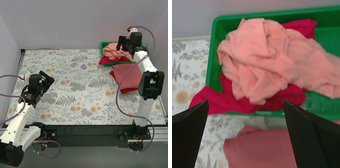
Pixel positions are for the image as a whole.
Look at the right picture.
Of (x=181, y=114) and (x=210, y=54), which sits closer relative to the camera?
(x=181, y=114)

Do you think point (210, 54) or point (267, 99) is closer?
point (267, 99)

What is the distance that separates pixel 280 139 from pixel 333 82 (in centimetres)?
17.9

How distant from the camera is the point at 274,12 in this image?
13.11 inches

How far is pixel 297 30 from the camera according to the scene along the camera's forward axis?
1.088 ft

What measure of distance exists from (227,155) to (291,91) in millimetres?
175

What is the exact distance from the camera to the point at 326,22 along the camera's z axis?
1.155ft

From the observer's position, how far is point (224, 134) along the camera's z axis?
0.345 m

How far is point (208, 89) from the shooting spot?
296mm

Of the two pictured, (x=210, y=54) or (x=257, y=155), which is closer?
(x=257, y=155)

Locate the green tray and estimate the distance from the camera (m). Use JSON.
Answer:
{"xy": [334, 38], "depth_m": 0.362}

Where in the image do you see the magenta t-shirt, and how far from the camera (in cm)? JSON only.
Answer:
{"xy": [222, 101], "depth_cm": 28.4}

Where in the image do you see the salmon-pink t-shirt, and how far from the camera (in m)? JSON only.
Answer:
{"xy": [275, 66], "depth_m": 0.258}

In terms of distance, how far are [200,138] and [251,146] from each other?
0.465ft

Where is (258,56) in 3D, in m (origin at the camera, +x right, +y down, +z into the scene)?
(0.005, -0.052, 0.258)

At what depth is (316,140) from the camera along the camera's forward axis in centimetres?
8.1

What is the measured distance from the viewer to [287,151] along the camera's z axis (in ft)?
0.781

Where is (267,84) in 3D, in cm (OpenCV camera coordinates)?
(2.1, 0.2, 25.4)

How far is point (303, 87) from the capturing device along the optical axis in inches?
11.86

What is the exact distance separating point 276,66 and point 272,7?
168 mm
